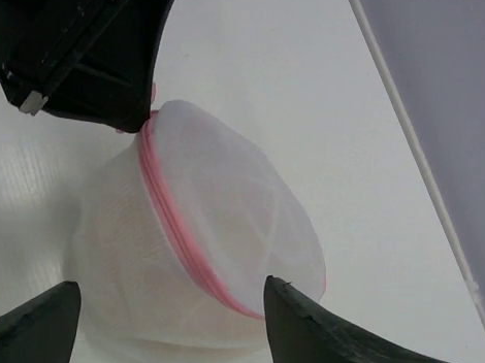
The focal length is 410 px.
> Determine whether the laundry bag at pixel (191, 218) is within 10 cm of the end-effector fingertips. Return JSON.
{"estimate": true}
